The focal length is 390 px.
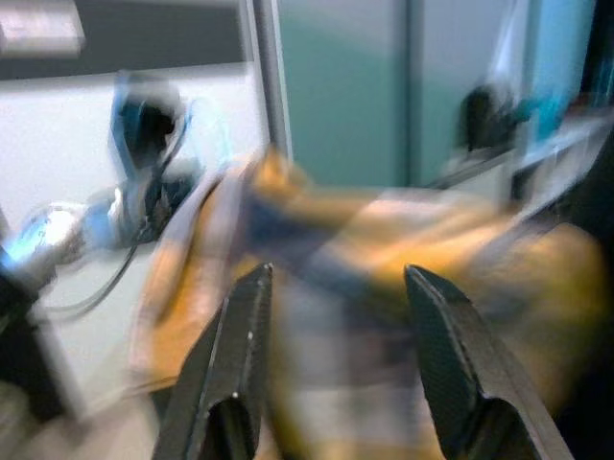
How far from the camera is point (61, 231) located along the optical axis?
34.4 cm

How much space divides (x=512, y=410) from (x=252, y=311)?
2.06 inches

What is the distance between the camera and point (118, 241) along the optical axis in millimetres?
343

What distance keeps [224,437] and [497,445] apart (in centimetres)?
5.0

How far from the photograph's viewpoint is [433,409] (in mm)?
89

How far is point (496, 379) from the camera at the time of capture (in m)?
0.069

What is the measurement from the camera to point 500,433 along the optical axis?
0.227ft

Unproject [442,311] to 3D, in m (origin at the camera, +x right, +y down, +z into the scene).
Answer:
(0.030, 0.020, 0.085)

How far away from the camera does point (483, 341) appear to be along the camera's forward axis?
0.253 ft

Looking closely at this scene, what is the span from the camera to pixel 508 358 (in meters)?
0.075

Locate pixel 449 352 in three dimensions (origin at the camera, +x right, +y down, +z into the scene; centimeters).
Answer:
(3.0, 2.7, 7.9)

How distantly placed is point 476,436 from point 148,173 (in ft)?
1.008

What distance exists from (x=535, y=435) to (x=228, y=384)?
5.2 cm

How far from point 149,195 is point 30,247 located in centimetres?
11.7

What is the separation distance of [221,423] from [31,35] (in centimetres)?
102.8

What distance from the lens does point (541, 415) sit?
66 mm

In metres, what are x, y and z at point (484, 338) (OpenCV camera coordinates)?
(0.036, 0.023, 0.078)

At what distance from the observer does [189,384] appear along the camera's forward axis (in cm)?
7.2

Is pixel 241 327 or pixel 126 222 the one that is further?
pixel 126 222
